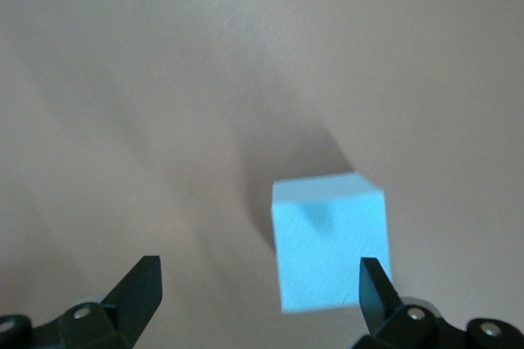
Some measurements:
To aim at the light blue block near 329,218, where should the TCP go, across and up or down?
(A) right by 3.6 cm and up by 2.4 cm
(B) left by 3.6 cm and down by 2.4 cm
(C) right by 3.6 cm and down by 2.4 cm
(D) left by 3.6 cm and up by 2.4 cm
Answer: A
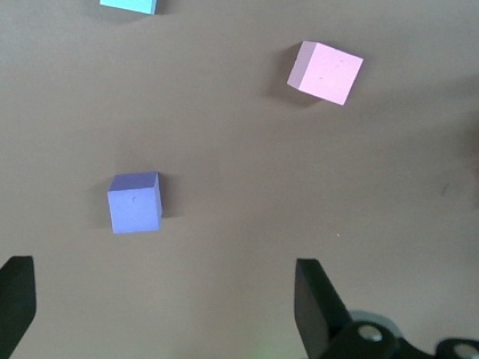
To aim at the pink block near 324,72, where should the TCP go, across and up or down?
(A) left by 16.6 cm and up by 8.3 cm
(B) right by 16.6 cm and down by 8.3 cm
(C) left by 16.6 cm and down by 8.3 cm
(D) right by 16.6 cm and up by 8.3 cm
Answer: D
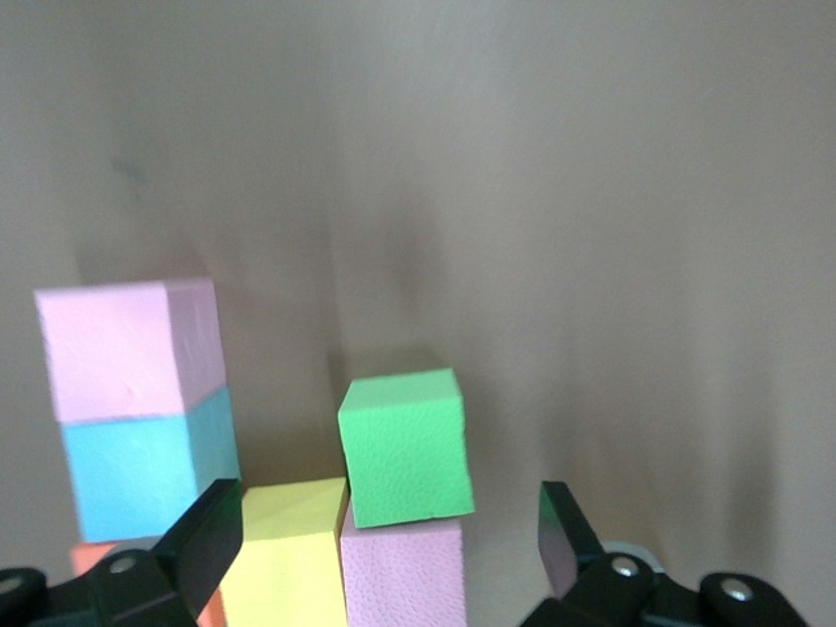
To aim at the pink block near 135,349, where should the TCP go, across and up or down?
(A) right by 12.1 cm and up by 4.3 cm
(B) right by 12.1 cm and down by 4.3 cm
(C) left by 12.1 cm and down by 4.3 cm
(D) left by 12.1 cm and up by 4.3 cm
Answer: D
